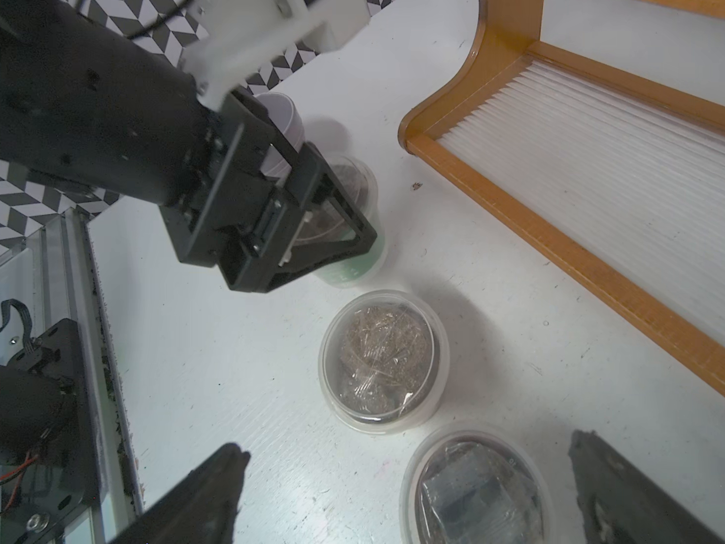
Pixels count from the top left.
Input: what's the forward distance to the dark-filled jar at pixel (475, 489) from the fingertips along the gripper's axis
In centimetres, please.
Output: approximately 3.0 cm
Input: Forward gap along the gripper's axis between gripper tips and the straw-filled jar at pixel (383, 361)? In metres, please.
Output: approximately 0.085 m
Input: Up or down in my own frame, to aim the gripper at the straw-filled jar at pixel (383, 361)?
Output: down
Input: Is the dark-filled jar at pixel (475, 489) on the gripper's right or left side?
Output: right
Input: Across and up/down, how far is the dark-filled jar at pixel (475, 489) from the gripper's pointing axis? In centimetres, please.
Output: right by 3.9 cm, then down by 6.7 cm
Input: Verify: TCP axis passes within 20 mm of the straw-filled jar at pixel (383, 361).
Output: no
